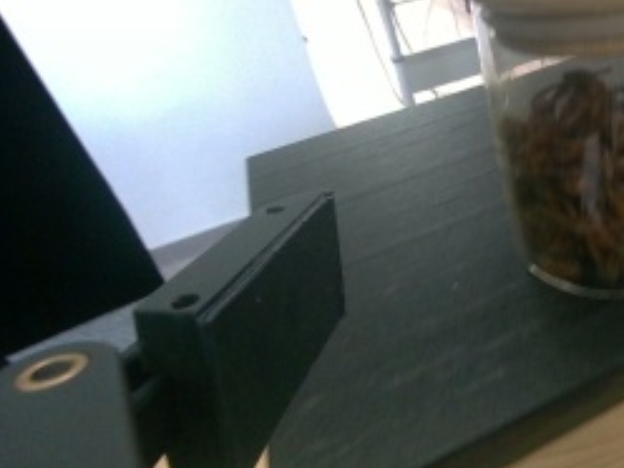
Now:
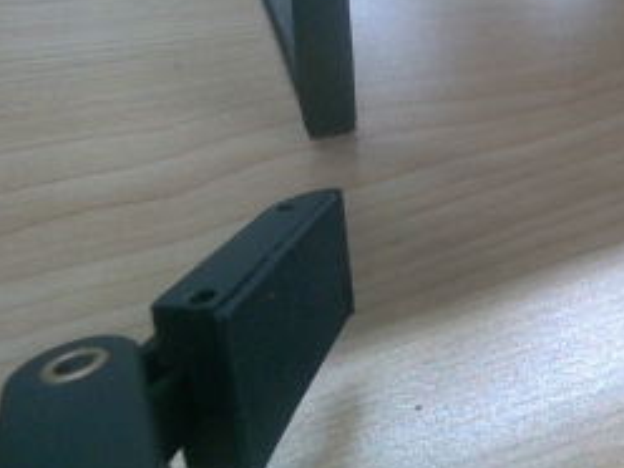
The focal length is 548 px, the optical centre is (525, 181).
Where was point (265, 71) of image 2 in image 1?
out of view
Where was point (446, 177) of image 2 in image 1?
out of view
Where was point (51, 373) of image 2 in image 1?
on the gripper
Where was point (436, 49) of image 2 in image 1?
out of view
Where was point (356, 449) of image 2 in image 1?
out of view
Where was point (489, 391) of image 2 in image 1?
out of view
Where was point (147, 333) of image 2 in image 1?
on the gripper
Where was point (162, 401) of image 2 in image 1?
on the gripper
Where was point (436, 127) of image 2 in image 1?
out of view
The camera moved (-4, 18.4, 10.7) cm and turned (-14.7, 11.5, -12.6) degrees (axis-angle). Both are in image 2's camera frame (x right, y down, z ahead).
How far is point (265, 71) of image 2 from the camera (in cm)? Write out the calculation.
Match in image 1: out of view, so can't triangulate
Depth ≈ 18.1 cm
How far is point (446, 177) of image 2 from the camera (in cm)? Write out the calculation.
Match in image 1: out of view, so can't triangulate
Depth ≈ 16.2 cm
